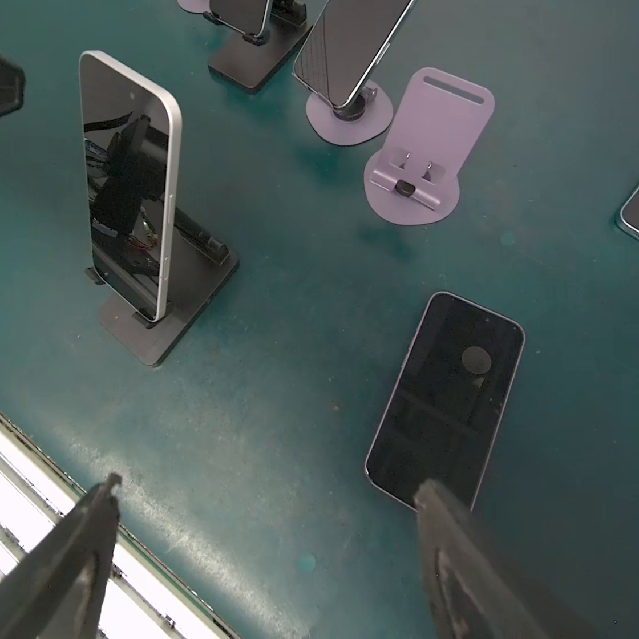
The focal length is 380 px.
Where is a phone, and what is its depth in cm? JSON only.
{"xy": [443, 414], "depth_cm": 27.4}
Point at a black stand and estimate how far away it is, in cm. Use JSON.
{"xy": [249, 60], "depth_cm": 42.1}
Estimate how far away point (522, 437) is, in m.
0.269
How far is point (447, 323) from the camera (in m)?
0.296
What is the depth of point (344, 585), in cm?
24.7
